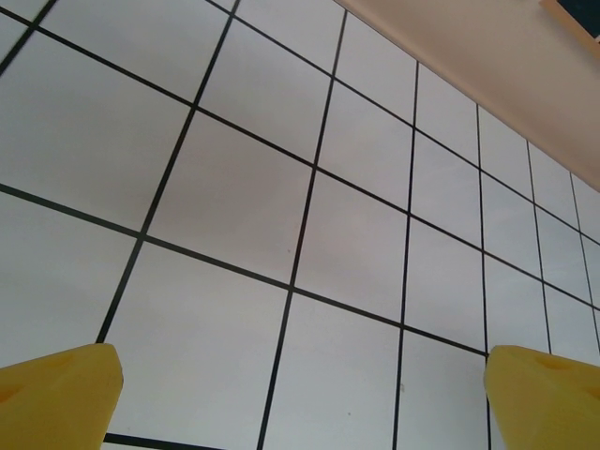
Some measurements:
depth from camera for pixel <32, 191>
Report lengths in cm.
Approx. 19.3 cm
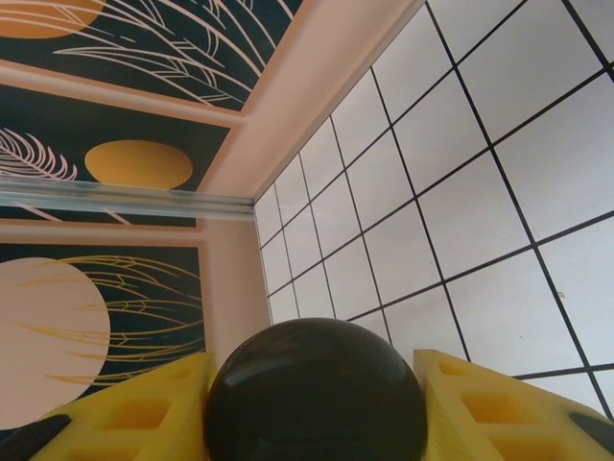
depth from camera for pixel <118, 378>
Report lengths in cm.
Approx. 62.4 cm
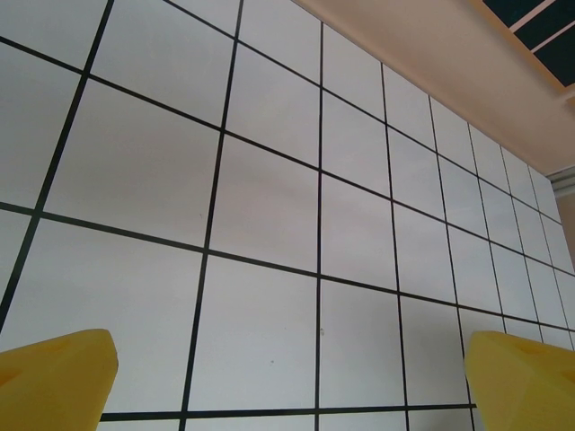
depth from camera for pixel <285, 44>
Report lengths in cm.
Approx. 35.9 cm
